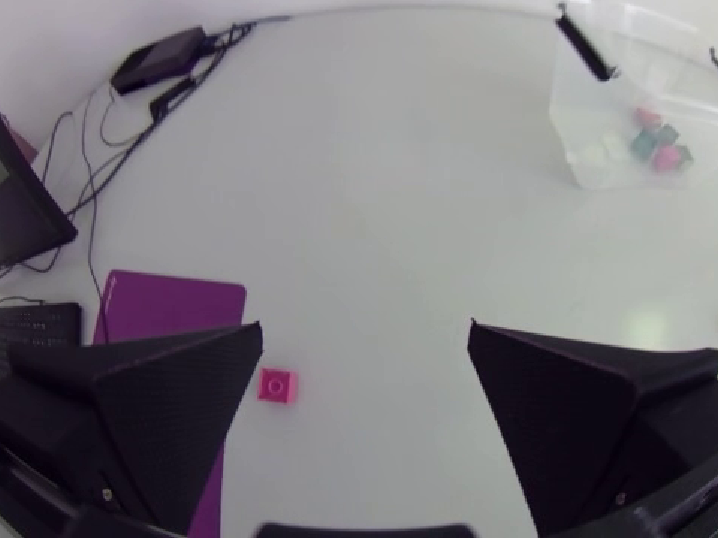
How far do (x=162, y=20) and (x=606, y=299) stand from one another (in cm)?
100.3

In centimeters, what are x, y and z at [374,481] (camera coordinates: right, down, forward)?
(1.4, 19.9, 27.1)

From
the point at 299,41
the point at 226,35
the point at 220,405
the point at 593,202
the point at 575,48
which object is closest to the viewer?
the point at 220,405

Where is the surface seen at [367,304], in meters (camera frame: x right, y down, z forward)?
(0.008, 0.035, 0.332)

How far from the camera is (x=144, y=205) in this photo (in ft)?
1.439

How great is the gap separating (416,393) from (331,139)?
0.317m

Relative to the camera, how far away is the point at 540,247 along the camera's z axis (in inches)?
12.57

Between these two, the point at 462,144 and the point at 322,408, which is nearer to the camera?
the point at 322,408

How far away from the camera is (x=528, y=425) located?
7.4 centimetres

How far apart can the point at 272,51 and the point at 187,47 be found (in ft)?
0.658

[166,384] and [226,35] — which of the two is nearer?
[166,384]

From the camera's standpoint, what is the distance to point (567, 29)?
0.722 feet

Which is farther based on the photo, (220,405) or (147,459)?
(220,405)

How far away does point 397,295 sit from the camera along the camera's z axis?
330 millimetres

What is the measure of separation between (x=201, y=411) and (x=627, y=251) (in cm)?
41.2

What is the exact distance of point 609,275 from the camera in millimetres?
293

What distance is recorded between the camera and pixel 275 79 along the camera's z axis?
19.03 inches

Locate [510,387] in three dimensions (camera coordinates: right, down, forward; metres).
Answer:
(0.043, 0.034, 0.085)

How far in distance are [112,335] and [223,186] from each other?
0.262 meters

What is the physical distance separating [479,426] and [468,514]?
9.1 cm

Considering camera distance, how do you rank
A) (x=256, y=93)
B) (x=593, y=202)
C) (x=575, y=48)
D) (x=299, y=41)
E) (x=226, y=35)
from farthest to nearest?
(x=226, y=35) → (x=299, y=41) → (x=256, y=93) → (x=593, y=202) → (x=575, y=48)

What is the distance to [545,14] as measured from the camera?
1.484 ft

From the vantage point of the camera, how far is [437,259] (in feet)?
1.100
